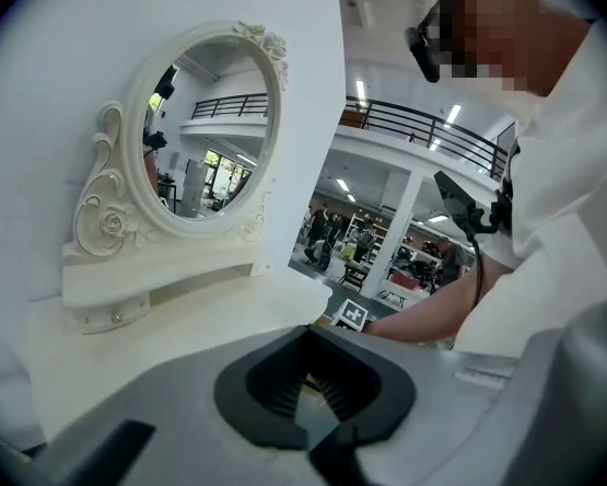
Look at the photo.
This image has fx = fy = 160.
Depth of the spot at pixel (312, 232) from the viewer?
approximately 4872 mm
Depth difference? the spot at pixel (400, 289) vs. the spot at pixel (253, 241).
approximately 2389 mm
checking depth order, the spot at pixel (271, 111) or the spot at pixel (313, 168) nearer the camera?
the spot at pixel (271, 111)
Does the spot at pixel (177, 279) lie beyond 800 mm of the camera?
no
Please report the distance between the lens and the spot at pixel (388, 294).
approximately 3272 mm
